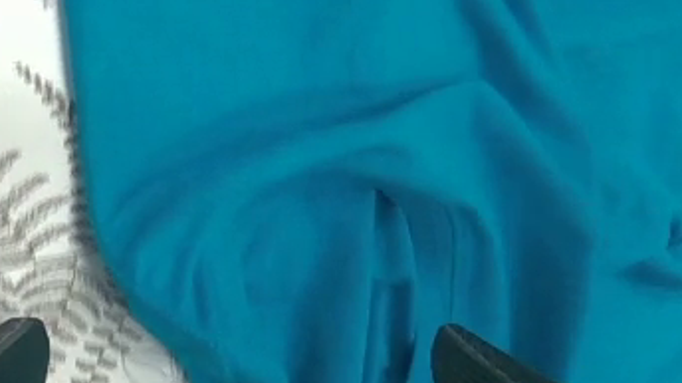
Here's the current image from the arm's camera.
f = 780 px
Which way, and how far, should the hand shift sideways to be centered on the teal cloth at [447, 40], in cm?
right: 7.3 centimetres

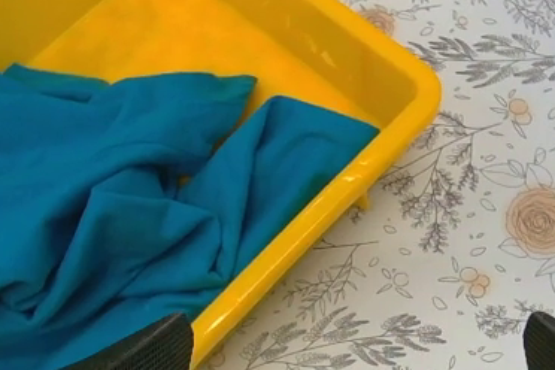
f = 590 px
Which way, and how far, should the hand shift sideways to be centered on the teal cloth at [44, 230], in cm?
left: 13.6 centimetres

